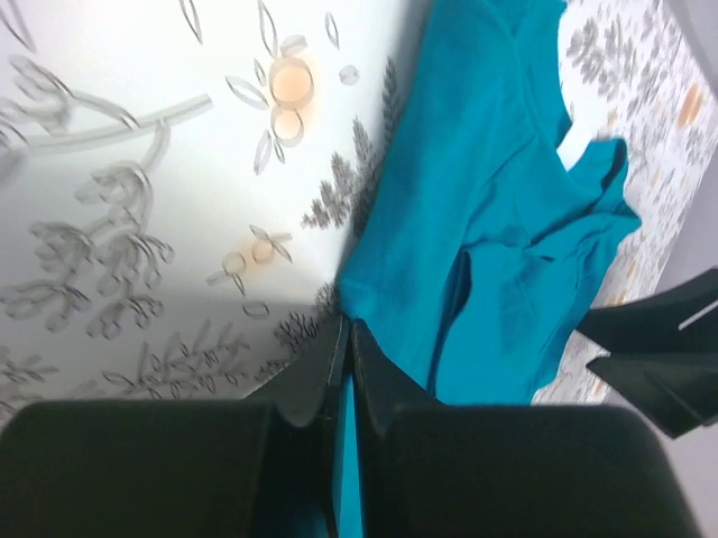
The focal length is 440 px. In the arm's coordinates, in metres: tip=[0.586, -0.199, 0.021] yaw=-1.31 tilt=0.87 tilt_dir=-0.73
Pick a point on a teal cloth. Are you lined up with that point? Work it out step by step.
Teal cloth: at (477, 266)
Going straight down, the gripper lands at: (336, 320)
Offset right in the image ~ 0.074 m
Offset up in the image ~ 0.001 m
Image right, in the arm's axes = (cos(yaw), sin(yaw)) = (cos(-1.31), sin(-1.31)) = (0.258, -0.966)
Image up, in the arm's axes = (-sin(yaw), cos(yaw)) = (0.966, 0.258)
Move = offset right * image right + offset up * image up = 0.074 * (0.258, -0.966) + 0.001 * (0.966, 0.258) = (0.020, -0.071) m
New position = tip + move = (0.586, -0.199) + (0.020, -0.071) = (0.606, -0.270) m
Distance to move = sqrt(0.020**2 + (-0.071)**2) = 0.074 m
Lined up (within 0.02 m)? 0.074 >= 0.02, so no
